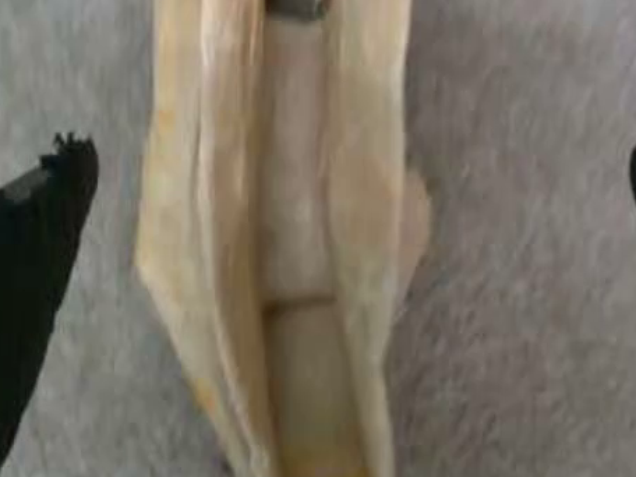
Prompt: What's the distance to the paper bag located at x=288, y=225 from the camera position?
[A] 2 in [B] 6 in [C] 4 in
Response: B

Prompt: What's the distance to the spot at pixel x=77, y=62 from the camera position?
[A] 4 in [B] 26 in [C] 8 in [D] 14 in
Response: C

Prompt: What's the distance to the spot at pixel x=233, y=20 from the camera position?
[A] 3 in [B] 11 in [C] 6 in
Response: C

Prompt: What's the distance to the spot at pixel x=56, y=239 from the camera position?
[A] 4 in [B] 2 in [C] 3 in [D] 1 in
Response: A

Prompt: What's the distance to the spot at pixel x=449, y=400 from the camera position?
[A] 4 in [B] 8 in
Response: B

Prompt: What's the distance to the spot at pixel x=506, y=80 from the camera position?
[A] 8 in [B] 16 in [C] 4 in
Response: A

